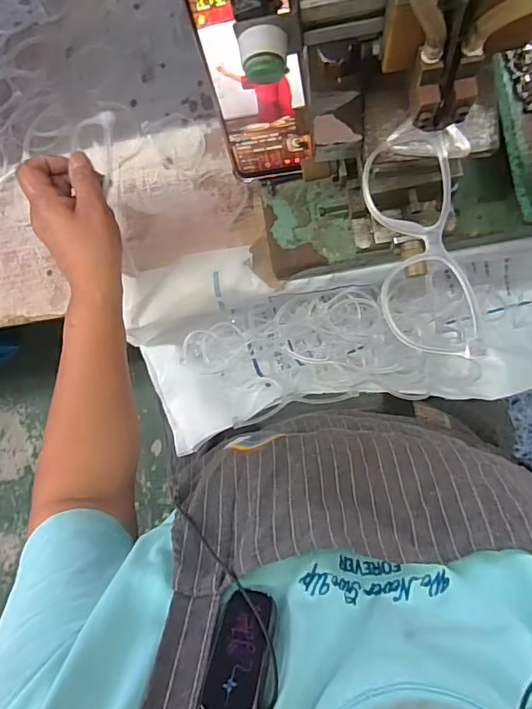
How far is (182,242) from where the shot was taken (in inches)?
19.36

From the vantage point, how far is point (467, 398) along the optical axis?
577 millimetres

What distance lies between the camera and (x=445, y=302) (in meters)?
0.614

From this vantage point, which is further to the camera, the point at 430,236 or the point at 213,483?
the point at 213,483

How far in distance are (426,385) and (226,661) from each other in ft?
1.294

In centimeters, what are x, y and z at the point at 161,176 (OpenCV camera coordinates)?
(-11.1, -19.0, 49.6)

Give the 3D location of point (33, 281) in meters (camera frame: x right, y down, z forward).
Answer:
(-0.258, -0.082, 0.527)

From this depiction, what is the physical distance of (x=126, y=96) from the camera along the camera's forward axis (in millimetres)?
500

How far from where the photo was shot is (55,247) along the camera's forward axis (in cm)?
38.1

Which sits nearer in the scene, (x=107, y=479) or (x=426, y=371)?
(x=107, y=479)

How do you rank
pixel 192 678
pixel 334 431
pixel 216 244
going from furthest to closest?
pixel 216 244 → pixel 334 431 → pixel 192 678

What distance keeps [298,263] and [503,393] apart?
32.5 centimetres

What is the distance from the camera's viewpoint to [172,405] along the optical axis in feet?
1.982

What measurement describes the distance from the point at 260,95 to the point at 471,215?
0.206 metres

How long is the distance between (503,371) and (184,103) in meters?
0.492

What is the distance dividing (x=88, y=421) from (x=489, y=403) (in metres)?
0.448

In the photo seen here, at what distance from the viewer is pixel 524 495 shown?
0.951 feet

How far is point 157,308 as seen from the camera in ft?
1.661

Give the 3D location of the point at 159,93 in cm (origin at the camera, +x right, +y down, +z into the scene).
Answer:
(-11.5, -28.2, 49.6)

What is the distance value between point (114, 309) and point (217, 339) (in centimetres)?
21.4

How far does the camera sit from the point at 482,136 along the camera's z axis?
10.92 inches

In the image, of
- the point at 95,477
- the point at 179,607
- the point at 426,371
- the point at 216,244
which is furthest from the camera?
the point at 426,371

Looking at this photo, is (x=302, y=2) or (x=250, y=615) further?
(x=250, y=615)
